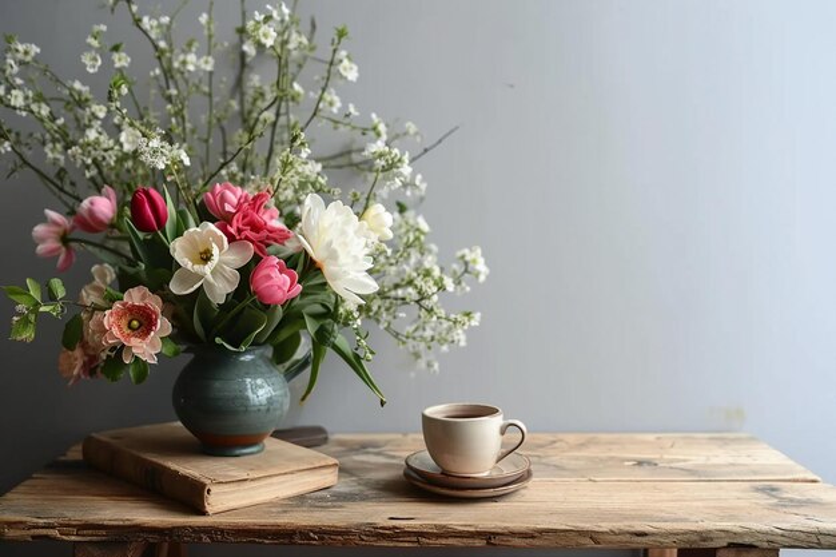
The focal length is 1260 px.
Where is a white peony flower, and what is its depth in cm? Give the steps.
Pixel: (337, 246)
Edge pixels: (310, 194), (362, 302)
Size in pixels = sqrt((362 - 310)^2 + (302 - 194)^2) = 120 px
Actual size ≈ 12.9 cm
Distance from the camera = focal length * actual size / size in pixels = 1260 * 12.9 / 120 = 135.4 cm
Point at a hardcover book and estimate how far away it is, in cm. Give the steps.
Pixel: (207, 473)
Edge pixels: (82, 449), (335, 481)
Size in pixels = sqrt((335 - 82)^2 + (481 - 449)^2) = 255 px
Actual size ≈ 27.8 cm
Distance from the camera = focal length * actual size / size in pixels = 1260 * 27.8 / 255 = 137.4 cm
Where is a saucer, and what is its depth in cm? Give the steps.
Pixel: (468, 492)
Edge pixels: (406, 480), (524, 486)
Size in pixels = sqrt((524 - 406)^2 + (486 - 480)^2) = 118 px
Actual size ≈ 12.9 cm
Distance from the camera = focal length * actual size / size in pixels = 1260 * 12.9 / 118 = 137.7 cm
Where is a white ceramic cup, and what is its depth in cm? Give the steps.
Pixel: (468, 437)
Edge pixels: (424, 433), (522, 441)
Size in pixels = sqrt((522 - 424)^2 + (441 - 433)^2) = 98 px
Actual size ≈ 10.7 cm
Distance from the camera = focal length * actual size / size in pixels = 1260 * 10.7 / 98 = 137.6 cm
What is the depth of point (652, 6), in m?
1.65
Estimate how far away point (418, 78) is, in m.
1.67
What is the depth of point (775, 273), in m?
1.67
